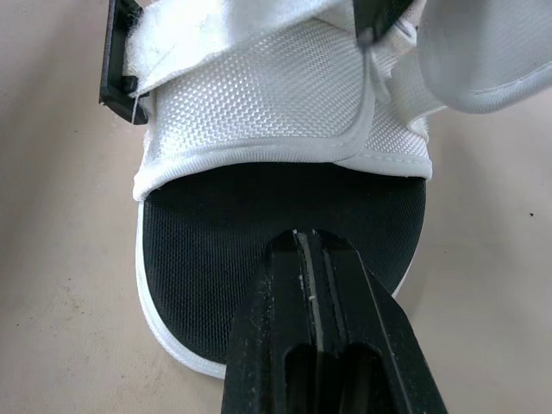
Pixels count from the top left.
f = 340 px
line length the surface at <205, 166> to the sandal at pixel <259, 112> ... 0.020 meters
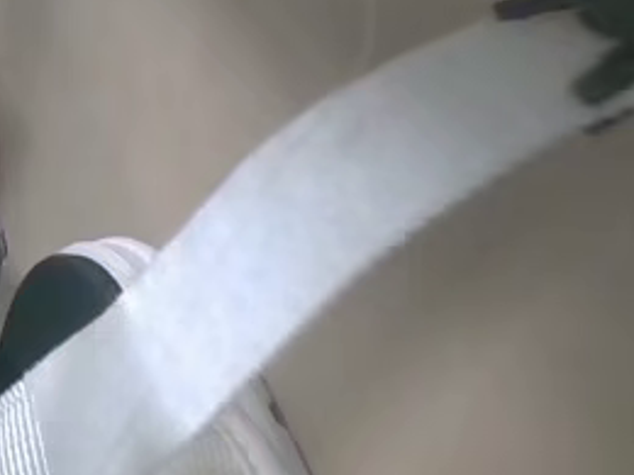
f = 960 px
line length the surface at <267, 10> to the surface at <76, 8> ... 0.081 meters
